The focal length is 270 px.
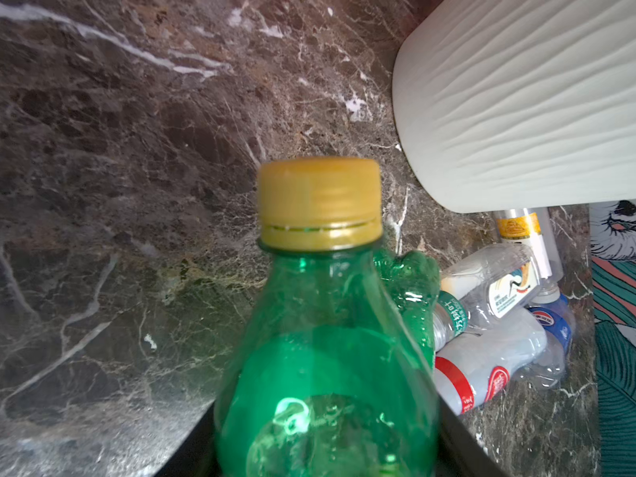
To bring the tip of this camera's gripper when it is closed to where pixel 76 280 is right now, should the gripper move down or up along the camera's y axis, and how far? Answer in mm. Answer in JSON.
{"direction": "up", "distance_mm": 28}

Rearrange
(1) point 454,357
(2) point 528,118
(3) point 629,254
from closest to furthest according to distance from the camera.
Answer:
(2) point 528,118
(1) point 454,357
(3) point 629,254

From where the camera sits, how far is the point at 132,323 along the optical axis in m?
0.155

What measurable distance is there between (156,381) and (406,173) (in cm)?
26.7

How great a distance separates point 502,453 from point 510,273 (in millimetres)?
242

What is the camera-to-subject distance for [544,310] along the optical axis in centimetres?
35.4

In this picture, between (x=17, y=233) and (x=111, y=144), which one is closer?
(x=17, y=233)

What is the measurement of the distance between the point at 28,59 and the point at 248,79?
0.117m

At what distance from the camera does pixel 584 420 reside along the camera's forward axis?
49.0 cm

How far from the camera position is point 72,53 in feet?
0.489

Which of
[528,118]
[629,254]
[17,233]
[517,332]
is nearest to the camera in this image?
[17,233]

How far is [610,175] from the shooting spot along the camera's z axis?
18.1 cm

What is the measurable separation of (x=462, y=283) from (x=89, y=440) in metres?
0.298

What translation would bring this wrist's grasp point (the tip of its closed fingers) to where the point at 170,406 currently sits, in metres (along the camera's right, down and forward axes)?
(-0.088, 0.043, 0.066)

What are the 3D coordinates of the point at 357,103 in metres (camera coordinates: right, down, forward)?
(0.039, -0.122, 0.255)

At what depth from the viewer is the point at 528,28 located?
0.548ft

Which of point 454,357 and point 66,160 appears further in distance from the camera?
point 454,357

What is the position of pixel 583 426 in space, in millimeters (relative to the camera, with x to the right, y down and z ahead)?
(493, 324, 488)

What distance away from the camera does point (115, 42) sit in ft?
0.522

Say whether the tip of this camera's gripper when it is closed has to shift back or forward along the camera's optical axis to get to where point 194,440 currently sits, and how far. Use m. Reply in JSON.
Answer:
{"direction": "back", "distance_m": 0.029}

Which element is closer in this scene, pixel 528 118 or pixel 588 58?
pixel 588 58

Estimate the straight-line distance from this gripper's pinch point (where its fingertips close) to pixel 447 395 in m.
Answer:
0.192

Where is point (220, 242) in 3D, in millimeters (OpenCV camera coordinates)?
(-65, 2, 182)

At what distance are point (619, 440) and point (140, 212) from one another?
0.923m

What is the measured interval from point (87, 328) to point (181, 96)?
138 mm

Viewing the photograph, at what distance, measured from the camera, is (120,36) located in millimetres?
161

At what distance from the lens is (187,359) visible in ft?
0.551
